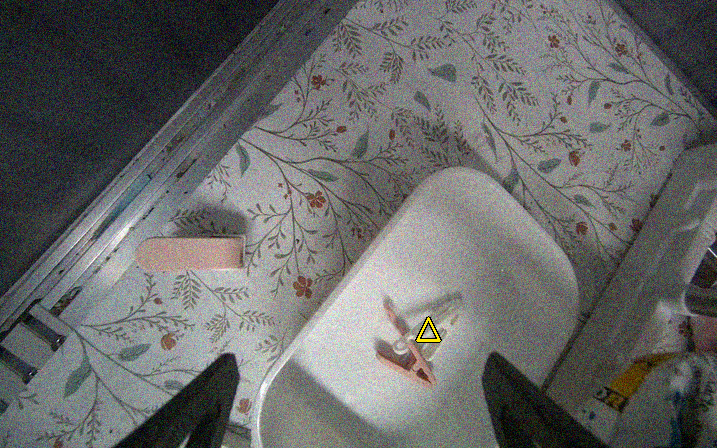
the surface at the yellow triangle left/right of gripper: right
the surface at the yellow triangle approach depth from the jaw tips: 0.094 metres
